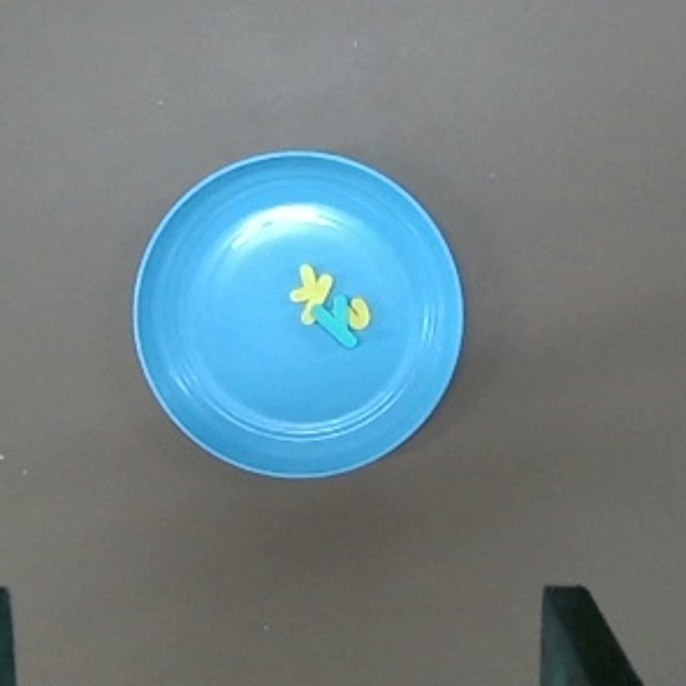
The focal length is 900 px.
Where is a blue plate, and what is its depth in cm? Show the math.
Location: (295, 293)
Edge pixels: (135, 315), (462, 315)
Apparent span = 462 - 135 = 327 px
Physical span ≈ 19.7 cm
Distance from the camera = focal length × physical span / apparent span = 900 × 19.7 / 327 = 54.2 cm
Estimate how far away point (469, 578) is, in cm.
57.5
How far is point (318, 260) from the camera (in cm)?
55.5
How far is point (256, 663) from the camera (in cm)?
57.9
